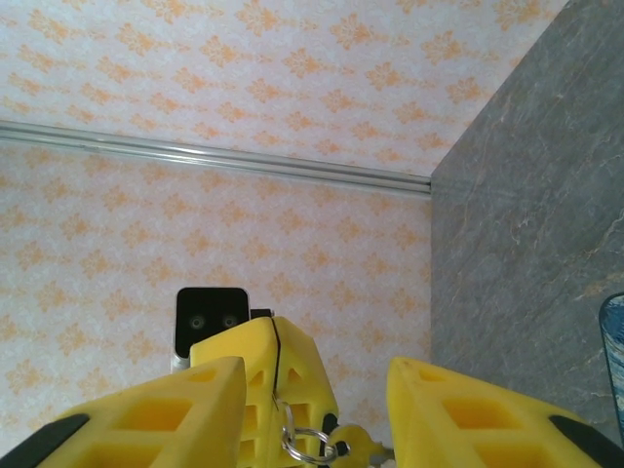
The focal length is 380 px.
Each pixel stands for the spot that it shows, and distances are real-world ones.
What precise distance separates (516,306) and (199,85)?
57.6 cm

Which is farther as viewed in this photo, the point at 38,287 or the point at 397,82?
the point at 38,287

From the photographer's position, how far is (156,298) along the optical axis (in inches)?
28.74

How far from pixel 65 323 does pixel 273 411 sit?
74.1 centimetres

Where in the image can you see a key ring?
(307, 444)

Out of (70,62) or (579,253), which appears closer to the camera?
(579,253)

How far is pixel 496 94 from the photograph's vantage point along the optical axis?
54.0 cm

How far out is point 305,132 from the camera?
0.73 metres

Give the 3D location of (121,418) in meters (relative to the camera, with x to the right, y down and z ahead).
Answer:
(-0.033, 0.032, 0.065)

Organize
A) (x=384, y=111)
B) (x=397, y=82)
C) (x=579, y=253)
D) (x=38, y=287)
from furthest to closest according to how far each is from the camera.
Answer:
(x=38, y=287), (x=384, y=111), (x=397, y=82), (x=579, y=253)

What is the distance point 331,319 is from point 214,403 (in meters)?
0.69

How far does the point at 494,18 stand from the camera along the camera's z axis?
45.4 centimetres

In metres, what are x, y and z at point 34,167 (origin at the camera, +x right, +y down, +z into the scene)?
(-0.594, -0.134, 0.796)

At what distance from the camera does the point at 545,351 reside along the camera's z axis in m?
0.37

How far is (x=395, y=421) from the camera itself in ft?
0.28

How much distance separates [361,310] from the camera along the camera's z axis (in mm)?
758

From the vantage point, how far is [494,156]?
20.77 inches

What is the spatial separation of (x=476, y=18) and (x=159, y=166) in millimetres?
654
